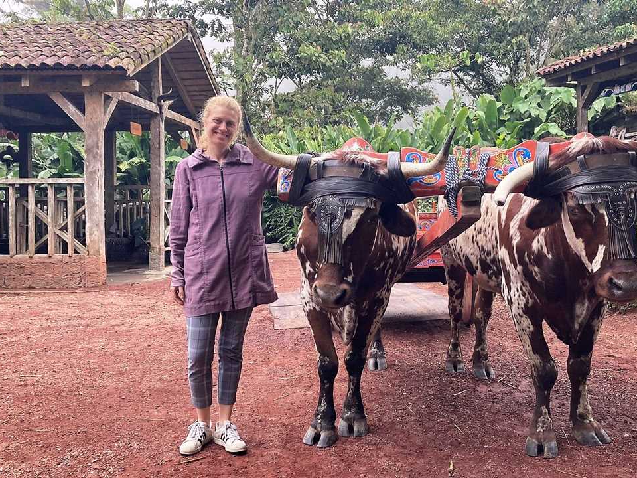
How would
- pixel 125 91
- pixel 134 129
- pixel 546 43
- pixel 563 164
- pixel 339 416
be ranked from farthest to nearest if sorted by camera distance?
pixel 546 43, pixel 134 129, pixel 125 91, pixel 339 416, pixel 563 164

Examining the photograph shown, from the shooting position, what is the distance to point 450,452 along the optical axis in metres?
3.02

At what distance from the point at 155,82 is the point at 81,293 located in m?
4.26

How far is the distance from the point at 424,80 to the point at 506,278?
2143 centimetres

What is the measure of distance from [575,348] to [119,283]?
813 centimetres

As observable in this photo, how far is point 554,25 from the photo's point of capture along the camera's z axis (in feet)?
69.3

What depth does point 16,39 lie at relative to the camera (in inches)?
371

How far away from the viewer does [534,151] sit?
307cm

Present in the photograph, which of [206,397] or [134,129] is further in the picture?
[134,129]

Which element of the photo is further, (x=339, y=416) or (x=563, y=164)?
(x=339, y=416)

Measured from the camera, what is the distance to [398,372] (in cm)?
456

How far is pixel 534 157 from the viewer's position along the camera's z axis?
2.77 m

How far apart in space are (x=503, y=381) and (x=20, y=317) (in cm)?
560

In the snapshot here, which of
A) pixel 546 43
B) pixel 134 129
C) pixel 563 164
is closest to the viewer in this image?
pixel 563 164

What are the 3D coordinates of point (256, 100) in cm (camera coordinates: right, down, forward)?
(-207, -466, 1940)

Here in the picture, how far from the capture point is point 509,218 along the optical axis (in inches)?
132

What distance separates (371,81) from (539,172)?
22.2 metres

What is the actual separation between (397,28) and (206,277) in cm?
2168

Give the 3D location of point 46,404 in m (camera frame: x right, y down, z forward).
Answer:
(-1.82, 1.11, 3.95)

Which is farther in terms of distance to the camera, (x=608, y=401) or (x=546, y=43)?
(x=546, y=43)

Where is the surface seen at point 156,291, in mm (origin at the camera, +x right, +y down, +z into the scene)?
(-2500, 806, 9005)

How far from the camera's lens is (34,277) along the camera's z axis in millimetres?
9136

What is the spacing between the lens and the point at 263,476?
2.79 m
